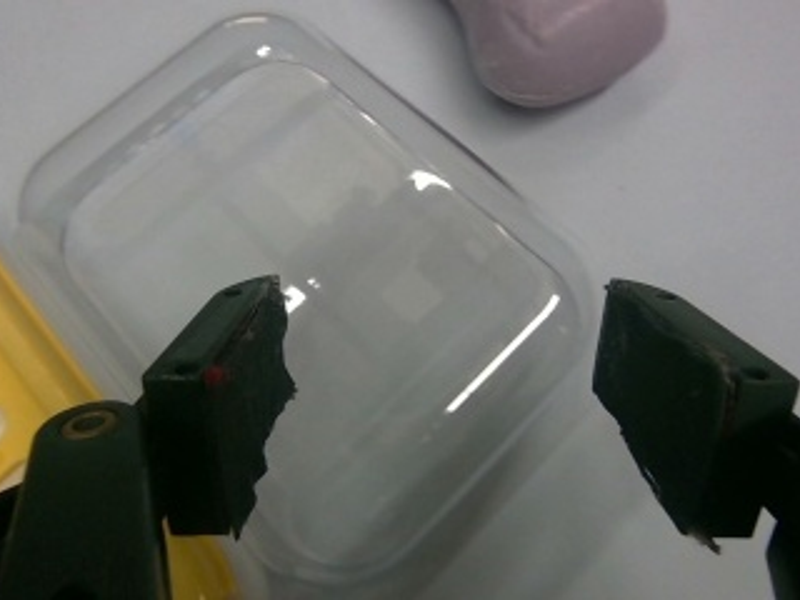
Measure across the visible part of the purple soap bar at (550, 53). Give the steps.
Physical size ≈ 4.5 cm
Edges: (473, 53), (646, 53)
Apparent size = 646 − 473 = 173 px
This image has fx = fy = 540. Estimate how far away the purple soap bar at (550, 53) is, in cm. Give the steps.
Depth = focal length × physical size ÷ apparent size = 540 × 4.5 ÷ 173 = 14.0 cm
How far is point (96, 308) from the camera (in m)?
0.147
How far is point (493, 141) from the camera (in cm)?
15.4
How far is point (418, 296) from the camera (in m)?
0.142
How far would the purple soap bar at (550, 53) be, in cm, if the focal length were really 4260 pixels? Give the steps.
Depth = focal length × physical size ÷ apparent size = 4260 × 4.5 ÷ 173 = 110.8 cm
